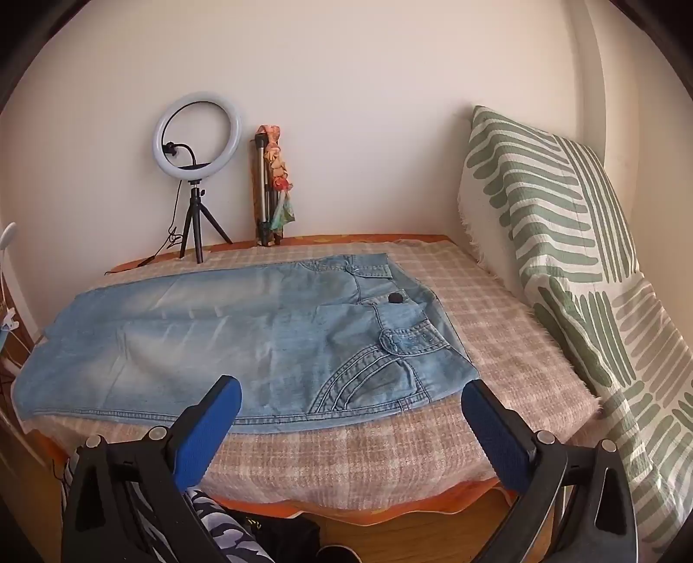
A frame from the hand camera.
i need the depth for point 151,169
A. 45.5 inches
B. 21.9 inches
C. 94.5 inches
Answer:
B.
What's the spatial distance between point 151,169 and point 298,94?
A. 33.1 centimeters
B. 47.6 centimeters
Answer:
B.
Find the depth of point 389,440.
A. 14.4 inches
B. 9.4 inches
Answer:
B.
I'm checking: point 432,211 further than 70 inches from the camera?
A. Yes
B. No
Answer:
B.
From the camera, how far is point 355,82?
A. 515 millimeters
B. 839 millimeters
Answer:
A.
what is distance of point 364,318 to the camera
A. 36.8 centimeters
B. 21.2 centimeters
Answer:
A.
